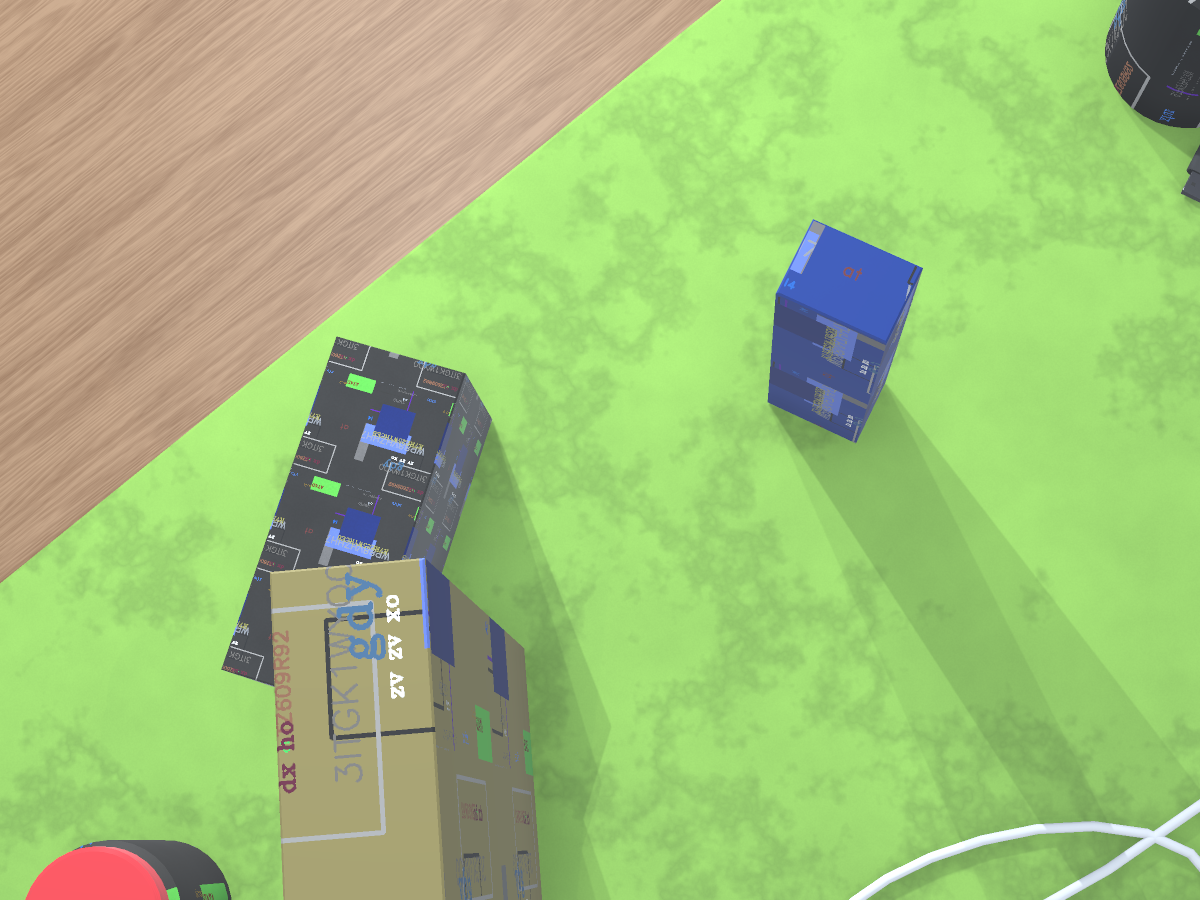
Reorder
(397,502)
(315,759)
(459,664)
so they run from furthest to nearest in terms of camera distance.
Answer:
(397,502)
(459,664)
(315,759)

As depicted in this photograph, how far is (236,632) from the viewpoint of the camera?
0.825 meters

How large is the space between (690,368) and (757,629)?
13.8 centimetres

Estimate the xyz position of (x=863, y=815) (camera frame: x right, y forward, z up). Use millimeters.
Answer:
(127, 882, -177)

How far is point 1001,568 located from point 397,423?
0.306m

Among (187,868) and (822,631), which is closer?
(187,868)

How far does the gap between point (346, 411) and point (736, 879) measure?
292 millimetres

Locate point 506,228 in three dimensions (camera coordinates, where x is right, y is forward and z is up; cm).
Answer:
(-4.9, 95.8, 11.6)

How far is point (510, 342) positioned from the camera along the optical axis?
3.099 feet

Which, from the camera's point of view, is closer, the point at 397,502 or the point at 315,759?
the point at 315,759

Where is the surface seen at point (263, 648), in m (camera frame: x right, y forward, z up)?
(-0.152, 0.823, -0.089)

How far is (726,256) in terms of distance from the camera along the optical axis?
0.946 m

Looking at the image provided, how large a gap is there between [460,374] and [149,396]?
3.504 feet

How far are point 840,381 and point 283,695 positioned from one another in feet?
1.055

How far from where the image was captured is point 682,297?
0.943 meters

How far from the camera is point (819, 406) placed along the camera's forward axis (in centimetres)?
88.4

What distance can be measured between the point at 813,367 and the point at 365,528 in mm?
216

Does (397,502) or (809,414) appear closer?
(397,502)

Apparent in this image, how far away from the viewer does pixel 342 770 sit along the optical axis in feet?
1.983

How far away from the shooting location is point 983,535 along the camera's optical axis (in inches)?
35.67

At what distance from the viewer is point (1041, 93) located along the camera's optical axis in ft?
3.123

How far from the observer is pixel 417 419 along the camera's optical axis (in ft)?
2.755

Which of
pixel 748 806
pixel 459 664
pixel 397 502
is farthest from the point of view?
pixel 748 806
